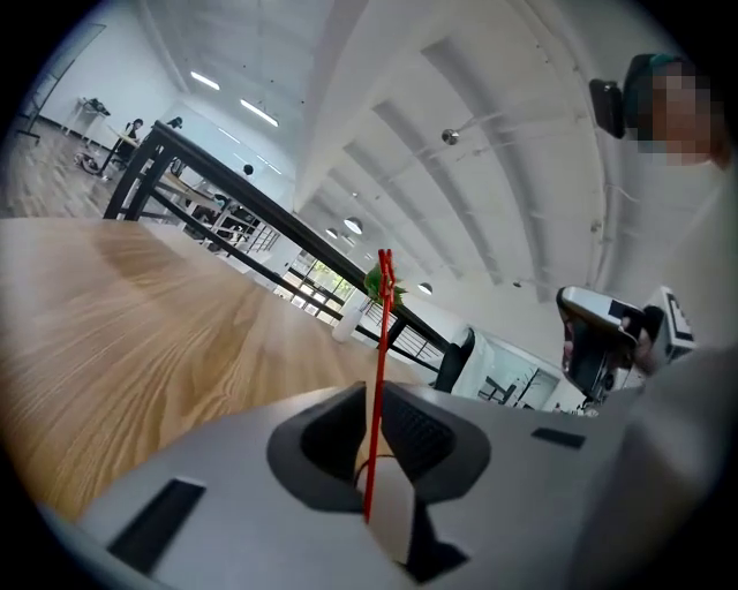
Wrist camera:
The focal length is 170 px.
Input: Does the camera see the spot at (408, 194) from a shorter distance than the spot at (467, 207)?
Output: Nope
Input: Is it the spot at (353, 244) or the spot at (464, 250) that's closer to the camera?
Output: spot at (464, 250)
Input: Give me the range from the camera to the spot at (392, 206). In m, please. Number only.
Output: 4.38
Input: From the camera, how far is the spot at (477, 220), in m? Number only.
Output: 3.24
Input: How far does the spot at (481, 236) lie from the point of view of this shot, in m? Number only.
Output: 3.59
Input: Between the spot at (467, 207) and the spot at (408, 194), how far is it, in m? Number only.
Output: 1.50
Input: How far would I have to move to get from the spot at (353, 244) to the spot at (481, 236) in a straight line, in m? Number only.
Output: 4.91
